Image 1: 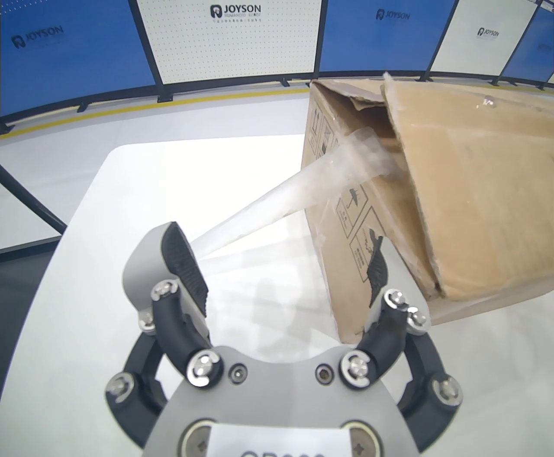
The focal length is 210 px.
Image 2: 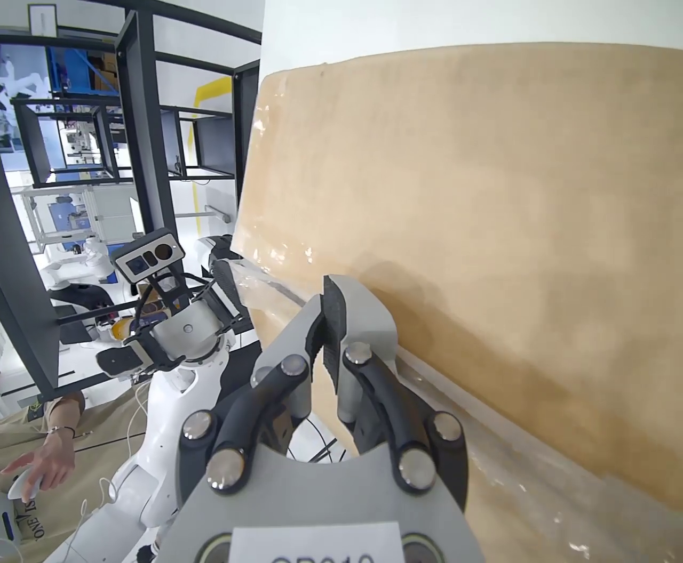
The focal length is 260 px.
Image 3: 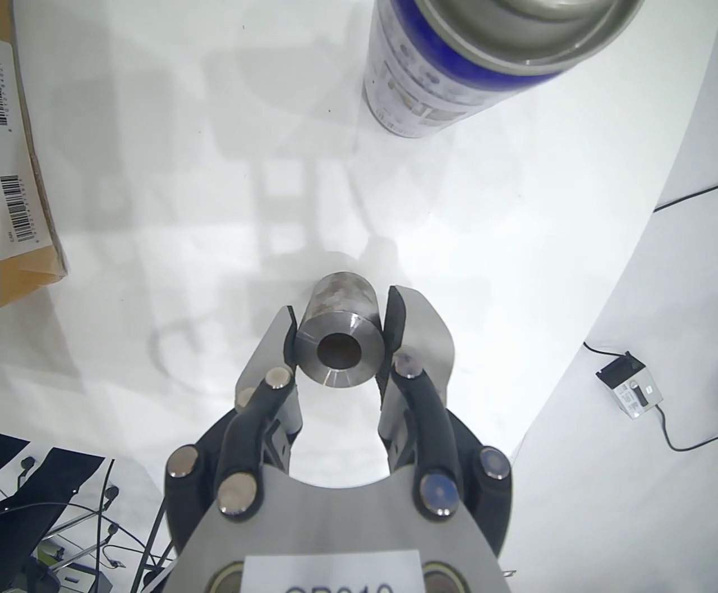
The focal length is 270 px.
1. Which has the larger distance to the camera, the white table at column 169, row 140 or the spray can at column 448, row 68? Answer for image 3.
the white table
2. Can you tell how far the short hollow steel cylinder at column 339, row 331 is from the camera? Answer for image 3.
about 0.10 m
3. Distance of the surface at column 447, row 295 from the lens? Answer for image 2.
about 0.10 m
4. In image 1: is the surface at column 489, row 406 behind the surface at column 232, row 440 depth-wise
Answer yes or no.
yes
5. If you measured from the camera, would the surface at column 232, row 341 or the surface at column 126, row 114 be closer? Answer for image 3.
the surface at column 126, row 114
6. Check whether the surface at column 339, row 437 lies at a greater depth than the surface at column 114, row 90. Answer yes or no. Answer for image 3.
yes
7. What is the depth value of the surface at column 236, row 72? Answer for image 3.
about 0.11 m
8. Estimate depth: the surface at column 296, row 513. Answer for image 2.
about 0.05 m
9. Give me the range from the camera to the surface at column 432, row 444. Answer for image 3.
about 0.07 m
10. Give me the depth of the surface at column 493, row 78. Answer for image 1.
about 2.28 m
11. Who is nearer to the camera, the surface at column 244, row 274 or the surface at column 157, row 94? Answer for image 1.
the surface at column 244, row 274
